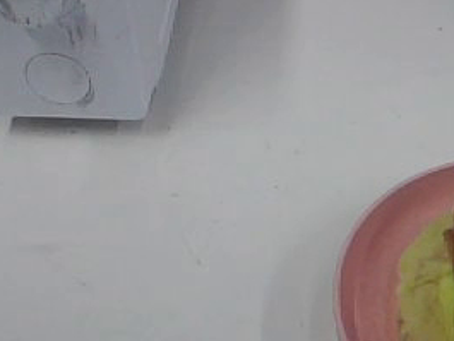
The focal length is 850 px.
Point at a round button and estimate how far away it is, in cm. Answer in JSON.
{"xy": [59, 79], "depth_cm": 49.1}
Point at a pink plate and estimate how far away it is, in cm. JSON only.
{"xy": [367, 312], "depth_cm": 43.2}
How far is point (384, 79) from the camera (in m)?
0.578
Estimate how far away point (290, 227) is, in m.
0.484
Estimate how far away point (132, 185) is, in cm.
50.1
